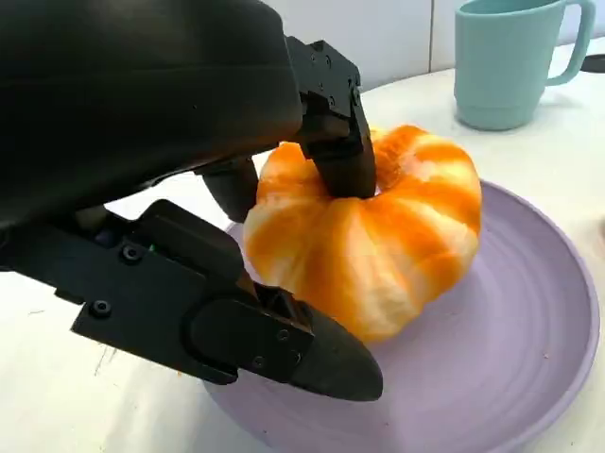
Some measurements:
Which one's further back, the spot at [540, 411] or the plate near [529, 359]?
The plate near [529, 359] is deeper.
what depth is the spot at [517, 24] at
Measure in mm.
The camera is 264mm from the spot at [517, 24].
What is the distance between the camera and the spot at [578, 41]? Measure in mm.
295mm from the camera.
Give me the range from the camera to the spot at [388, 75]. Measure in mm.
It's 460mm away.
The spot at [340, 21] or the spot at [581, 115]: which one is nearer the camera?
Going with the spot at [581, 115].
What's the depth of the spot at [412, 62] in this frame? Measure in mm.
Estimated at 452mm.
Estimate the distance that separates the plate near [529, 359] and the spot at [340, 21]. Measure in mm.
About 386mm apart.
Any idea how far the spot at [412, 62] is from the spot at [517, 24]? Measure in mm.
Just about 198mm.
